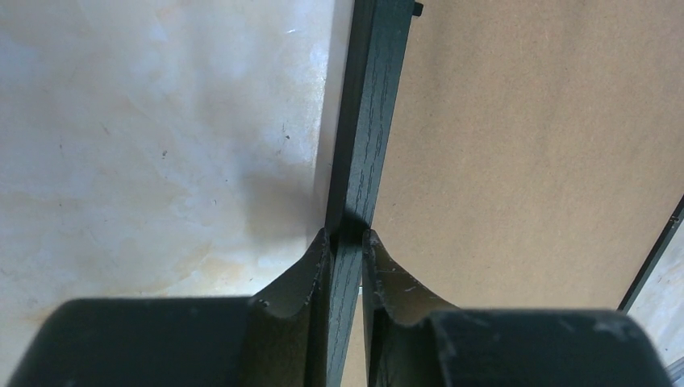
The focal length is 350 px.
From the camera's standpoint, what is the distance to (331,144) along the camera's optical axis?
0.139 meters

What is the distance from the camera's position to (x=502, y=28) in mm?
143

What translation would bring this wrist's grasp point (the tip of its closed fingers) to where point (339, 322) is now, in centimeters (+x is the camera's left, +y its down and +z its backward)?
(0.4, 4.3, -1.8)

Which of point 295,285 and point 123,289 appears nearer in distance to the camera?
point 295,285

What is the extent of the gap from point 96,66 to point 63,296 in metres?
0.079

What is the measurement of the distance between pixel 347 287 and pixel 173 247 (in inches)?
2.95

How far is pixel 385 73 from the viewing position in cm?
12.6

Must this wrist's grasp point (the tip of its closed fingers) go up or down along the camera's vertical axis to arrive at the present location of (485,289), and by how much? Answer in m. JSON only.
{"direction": "down", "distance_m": 0.041}

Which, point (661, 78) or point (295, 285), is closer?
point (295, 285)

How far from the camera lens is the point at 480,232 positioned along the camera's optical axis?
192 mm

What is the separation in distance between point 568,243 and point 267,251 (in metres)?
0.210

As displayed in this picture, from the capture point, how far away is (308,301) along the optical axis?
0.075m

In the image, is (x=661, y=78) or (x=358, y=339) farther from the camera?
(x=661, y=78)

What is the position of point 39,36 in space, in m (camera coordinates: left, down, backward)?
(0.080, -0.041, -0.089)

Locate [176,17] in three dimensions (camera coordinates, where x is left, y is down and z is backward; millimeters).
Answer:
(50, -51, -100)

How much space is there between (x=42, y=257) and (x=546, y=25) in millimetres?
213

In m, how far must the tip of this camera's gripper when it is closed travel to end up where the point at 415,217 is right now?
0.037

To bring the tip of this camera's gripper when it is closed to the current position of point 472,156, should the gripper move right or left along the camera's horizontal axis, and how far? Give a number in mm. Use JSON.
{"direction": "right", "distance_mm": 59}

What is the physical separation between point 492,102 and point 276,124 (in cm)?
9.8

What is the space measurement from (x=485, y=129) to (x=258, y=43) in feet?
0.350

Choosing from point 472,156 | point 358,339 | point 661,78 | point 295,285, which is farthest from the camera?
point 661,78

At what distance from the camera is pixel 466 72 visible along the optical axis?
0.472 ft

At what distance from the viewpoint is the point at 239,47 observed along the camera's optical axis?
0.110 meters

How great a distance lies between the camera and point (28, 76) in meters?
0.092

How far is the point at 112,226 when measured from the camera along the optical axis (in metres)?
0.116

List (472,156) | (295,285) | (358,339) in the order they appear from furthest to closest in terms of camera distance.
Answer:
(358,339)
(472,156)
(295,285)

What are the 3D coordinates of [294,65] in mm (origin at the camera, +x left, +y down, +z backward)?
(19, -44, -120)
